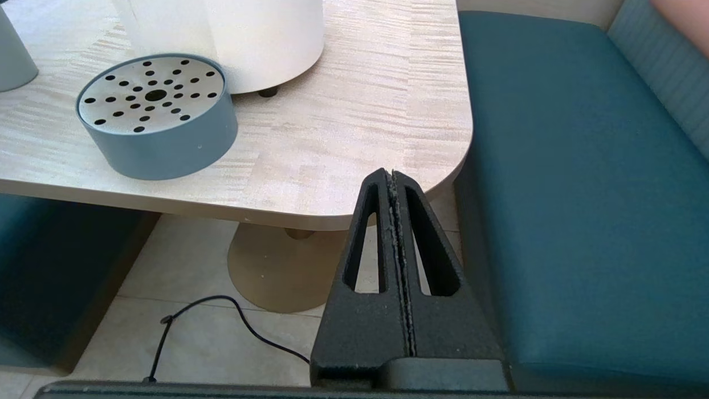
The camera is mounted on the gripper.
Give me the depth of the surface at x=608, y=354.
54.4 cm
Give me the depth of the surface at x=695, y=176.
77.9 cm
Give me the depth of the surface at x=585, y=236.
66.6 cm
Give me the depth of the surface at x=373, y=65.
44.2 cm
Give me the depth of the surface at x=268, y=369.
90.9 cm
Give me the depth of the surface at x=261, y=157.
33.4 cm
